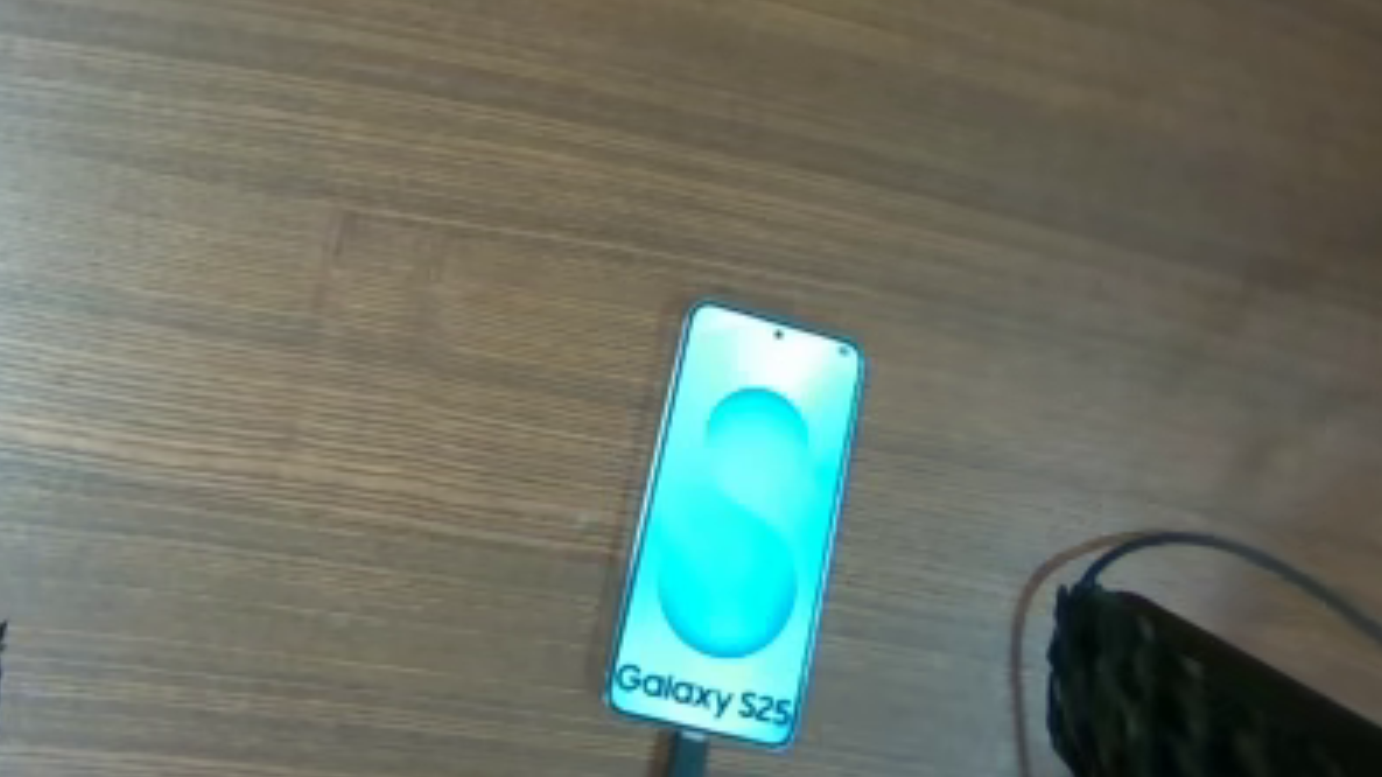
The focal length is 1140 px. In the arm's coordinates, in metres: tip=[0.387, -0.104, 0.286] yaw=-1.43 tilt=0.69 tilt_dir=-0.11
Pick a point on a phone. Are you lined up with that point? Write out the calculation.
Phone: pixel (764, 393)
Spot straight below the gripper: (363, 524)
Error right in the picture ≈ 0.143 m
Error up in the picture ≈ 0.047 m
Picture right, in the arm's axes = (cos(yaw), sin(yaw)) = (cos(-1.43), sin(-1.43)) = (0.140, -0.990)
Picture up, in the arm's axes = (-sin(yaw), cos(yaw)) = (0.990, 0.140)
Move = error right · picture right + error up · picture up = 0.143 · (0.140, -0.990) + 0.047 · (0.990, 0.140) = (0.067, -0.135) m
Goal = tip + move = (0.387, -0.104) + (0.067, -0.135) = (0.454, -0.239) m
Length of the move = √(0.067² + (-0.135)²) = 0.151 m
Lined up (within 0.02 m)? 0.151 ≥ 0.02, so no
